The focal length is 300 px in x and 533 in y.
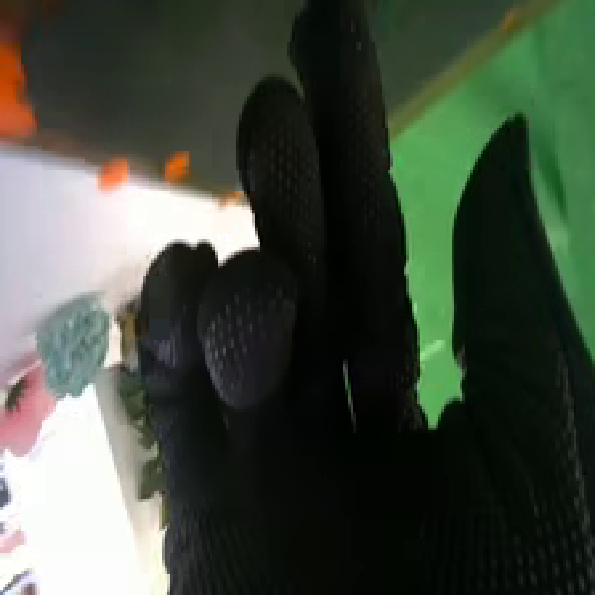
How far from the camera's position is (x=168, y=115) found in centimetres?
12.6

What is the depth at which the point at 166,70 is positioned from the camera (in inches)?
4.30

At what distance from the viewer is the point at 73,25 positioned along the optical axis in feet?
0.270

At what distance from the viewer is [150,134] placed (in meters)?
0.129

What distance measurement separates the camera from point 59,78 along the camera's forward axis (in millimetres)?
91

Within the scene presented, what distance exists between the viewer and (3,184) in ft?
0.354

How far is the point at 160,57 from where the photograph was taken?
0.104 meters

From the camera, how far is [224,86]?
0.437 ft
